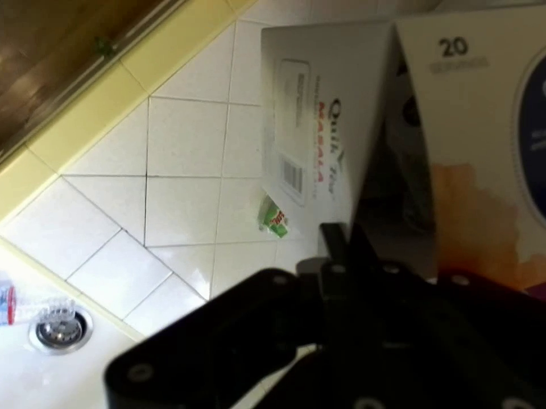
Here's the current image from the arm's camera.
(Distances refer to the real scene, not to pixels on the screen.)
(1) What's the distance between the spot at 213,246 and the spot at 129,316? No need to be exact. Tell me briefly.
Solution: roughly 0.17 metres
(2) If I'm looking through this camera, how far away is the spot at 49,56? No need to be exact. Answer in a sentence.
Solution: I'd estimate 1.32 metres.
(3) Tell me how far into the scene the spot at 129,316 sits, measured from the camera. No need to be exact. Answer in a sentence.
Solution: That's 0.65 metres.
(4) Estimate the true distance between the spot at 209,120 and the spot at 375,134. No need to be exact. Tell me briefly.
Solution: Approximately 0.47 metres.
